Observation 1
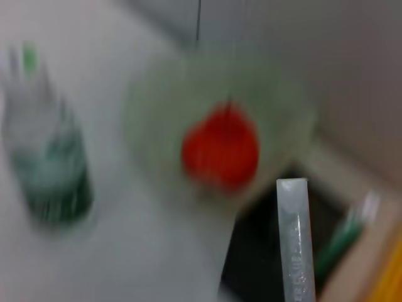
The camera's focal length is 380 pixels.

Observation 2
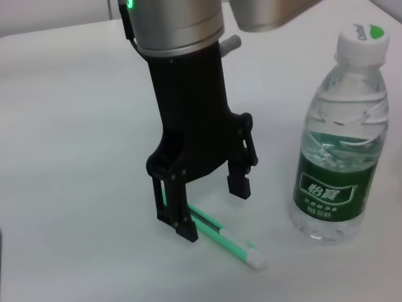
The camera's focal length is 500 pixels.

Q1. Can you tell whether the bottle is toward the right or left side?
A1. right

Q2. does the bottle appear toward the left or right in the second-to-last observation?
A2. left

